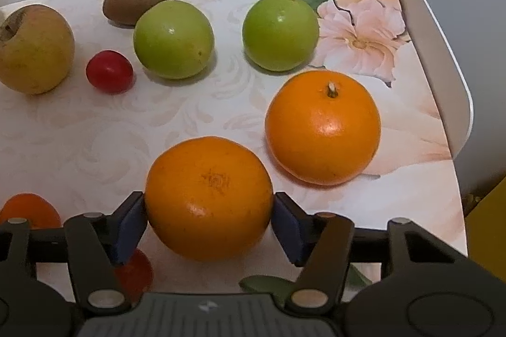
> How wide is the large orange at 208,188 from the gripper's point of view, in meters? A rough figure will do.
0.05
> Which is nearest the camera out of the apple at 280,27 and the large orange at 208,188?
large orange
